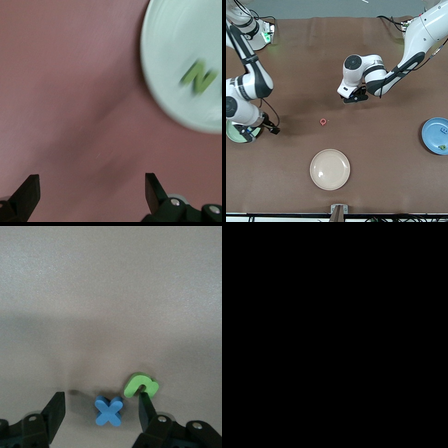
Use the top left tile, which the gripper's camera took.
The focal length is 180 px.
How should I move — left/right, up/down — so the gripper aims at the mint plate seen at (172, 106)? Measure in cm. 9.0cm to the right and 6.1cm up.
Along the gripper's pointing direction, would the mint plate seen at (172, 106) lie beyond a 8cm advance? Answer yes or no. No.
